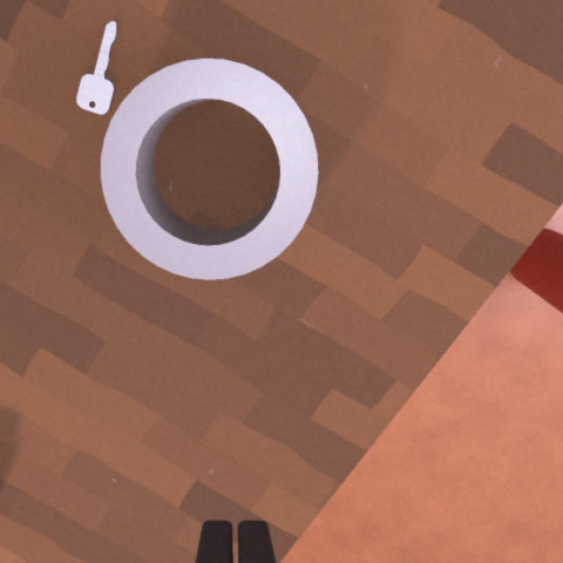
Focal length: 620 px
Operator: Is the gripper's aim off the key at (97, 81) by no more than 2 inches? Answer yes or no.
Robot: No
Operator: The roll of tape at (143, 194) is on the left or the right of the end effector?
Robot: Left
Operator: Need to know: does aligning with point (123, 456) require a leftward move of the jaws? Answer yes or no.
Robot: Yes
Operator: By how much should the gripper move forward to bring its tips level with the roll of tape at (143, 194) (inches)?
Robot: Approximately 9.6 inches
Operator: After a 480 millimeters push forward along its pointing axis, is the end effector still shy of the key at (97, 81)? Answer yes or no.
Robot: No
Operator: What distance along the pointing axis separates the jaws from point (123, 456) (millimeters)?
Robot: Approximately 268 millimeters
